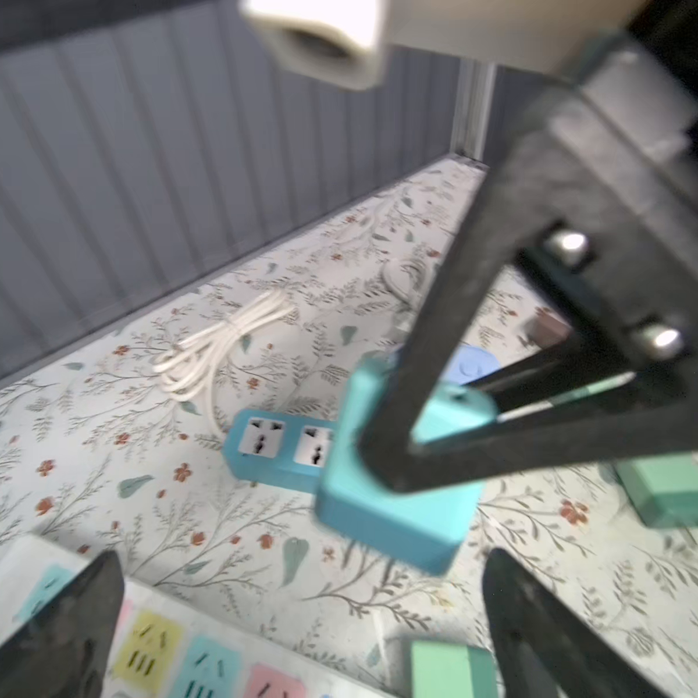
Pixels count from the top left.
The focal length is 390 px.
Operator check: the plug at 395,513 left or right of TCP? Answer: right
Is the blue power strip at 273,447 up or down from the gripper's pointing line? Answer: down
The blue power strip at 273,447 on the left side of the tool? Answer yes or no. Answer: Yes
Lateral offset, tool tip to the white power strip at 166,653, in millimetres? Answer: left by 82
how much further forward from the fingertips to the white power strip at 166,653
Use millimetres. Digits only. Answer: 77
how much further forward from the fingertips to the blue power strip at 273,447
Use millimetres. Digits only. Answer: 196
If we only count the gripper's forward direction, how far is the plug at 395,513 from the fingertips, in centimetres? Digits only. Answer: 1.3
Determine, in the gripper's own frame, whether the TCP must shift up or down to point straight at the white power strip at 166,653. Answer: down
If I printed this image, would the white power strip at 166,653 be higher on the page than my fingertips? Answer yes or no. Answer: No
